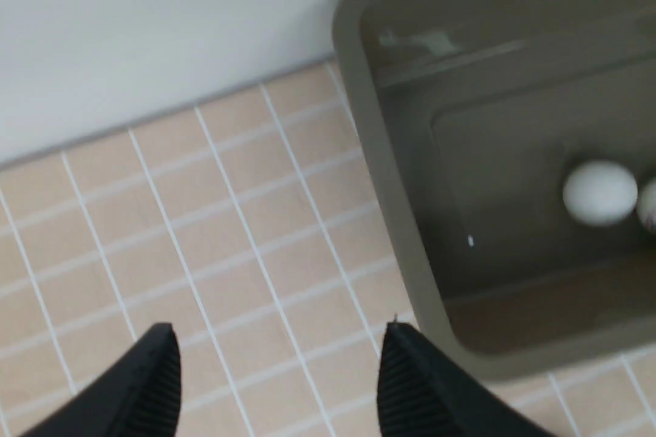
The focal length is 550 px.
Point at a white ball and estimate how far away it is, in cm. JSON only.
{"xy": [600, 186], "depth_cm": 32.1}
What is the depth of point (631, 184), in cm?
32.3
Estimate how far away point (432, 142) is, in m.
0.362
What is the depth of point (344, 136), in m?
0.367
